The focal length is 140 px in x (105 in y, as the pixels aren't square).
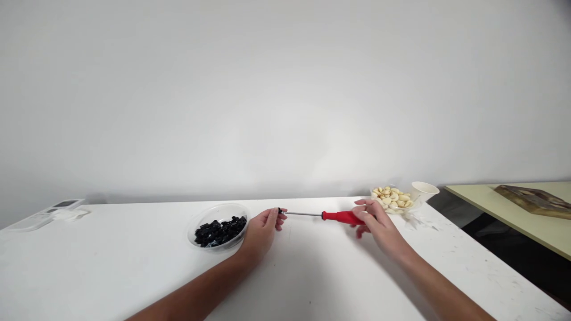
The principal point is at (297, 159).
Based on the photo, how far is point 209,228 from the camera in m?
0.336

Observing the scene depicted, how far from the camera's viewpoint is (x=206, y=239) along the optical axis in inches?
12.61

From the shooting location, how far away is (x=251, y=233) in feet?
0.991

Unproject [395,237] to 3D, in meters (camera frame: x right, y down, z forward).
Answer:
(0.178, 0.189, 0.255)

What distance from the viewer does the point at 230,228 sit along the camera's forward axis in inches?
13.41

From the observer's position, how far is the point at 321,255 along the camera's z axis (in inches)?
12.17

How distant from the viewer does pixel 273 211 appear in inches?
14.11

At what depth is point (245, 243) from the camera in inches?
11.29

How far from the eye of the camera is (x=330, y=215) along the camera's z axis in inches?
12.83

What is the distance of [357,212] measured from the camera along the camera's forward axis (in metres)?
0.285
